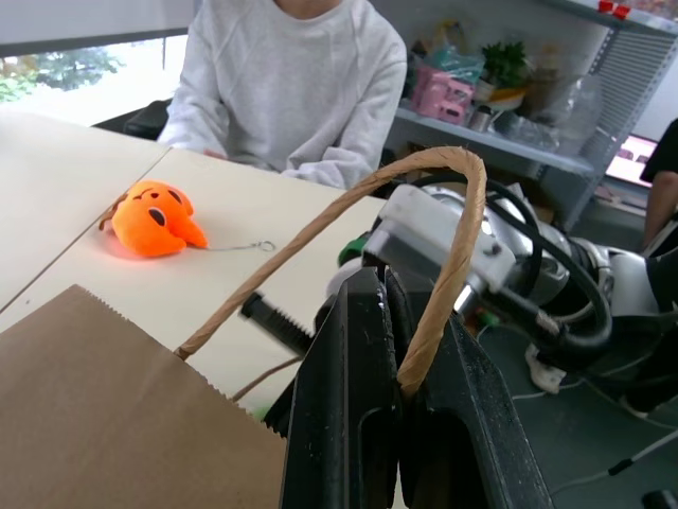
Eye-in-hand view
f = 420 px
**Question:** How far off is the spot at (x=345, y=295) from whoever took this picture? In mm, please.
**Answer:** 77 millimeters

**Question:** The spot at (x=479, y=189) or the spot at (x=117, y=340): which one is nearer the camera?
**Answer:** the spot at (x=479, y=189)

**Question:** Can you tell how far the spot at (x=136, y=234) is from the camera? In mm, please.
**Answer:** 406 millimeters

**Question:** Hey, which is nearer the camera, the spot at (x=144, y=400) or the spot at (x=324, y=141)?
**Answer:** the spot at (x=144, y=400)

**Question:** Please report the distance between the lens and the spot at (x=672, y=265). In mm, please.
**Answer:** 275 millimeters

